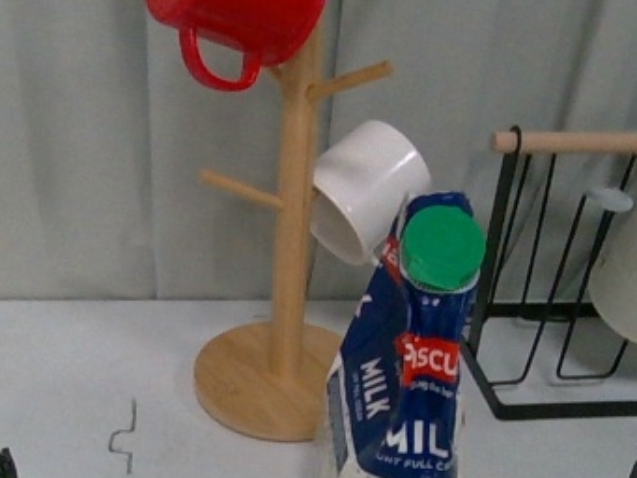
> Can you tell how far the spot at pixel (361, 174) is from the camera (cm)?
45.8 centimetres
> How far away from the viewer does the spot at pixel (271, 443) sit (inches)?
18.5 inches
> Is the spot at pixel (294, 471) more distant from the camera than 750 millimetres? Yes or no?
no
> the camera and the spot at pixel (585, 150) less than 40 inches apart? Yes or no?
yes
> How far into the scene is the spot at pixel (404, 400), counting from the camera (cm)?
28.7 centimetres
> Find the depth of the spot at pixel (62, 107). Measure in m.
0.494 metres
